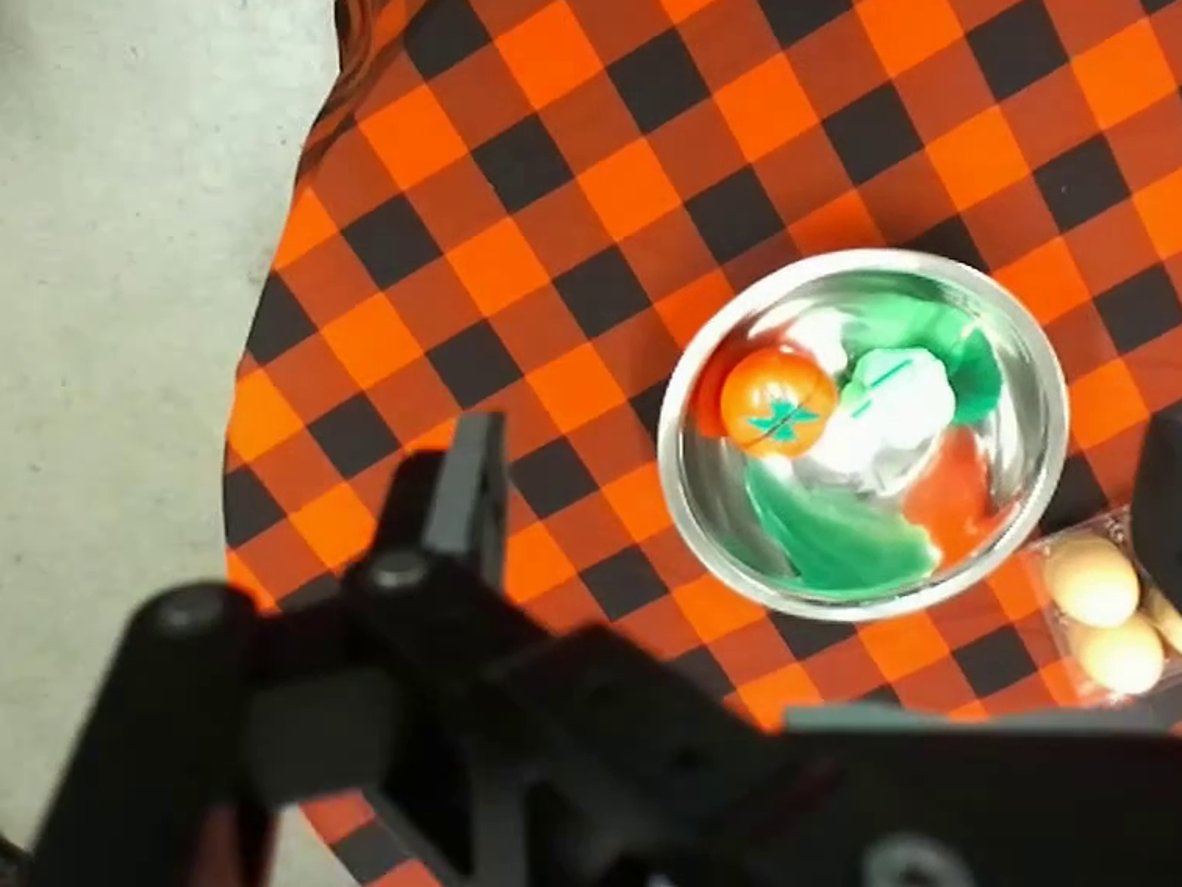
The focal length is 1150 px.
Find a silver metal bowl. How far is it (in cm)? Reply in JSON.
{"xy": [796, 305], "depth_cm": 59.7}
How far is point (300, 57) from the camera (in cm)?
132.8
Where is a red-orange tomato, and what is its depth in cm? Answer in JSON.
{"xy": [949, 509], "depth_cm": 61.4}
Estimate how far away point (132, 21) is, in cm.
131.8
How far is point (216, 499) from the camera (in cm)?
153.0
